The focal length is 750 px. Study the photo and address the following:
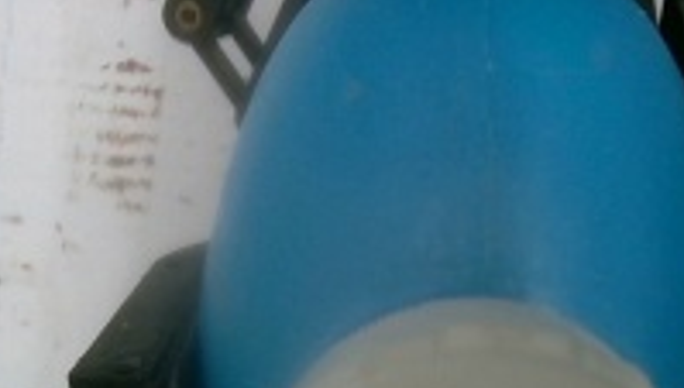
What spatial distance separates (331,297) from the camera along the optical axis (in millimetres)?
71

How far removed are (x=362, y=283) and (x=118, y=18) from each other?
1.062 ft

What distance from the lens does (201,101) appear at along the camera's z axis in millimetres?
360

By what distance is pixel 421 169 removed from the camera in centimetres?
7.2

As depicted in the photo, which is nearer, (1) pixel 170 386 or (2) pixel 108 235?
(1) pixel 170 386

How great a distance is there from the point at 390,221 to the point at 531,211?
0.013 metres

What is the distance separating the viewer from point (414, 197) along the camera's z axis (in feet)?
0.233

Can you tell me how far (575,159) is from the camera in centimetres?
7.3

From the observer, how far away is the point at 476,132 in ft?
0.239

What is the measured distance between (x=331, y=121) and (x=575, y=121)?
2.5 centimetres

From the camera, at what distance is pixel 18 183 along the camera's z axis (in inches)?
14.48

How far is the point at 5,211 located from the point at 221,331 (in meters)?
0.327

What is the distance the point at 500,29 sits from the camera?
3.11 inches

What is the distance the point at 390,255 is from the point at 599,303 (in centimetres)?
2.0

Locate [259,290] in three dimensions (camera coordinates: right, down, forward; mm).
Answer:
(-8, 10, 76)

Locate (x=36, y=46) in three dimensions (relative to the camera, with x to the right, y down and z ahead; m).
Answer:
(-0.145, -0.070, 0.364)

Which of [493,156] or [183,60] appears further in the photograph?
[183,60]

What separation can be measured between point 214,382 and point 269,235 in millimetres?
17

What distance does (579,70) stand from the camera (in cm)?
7.8

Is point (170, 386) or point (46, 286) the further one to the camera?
point (46, 286)

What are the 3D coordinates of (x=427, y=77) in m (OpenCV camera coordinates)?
(0.009, -0.012, 0.077)
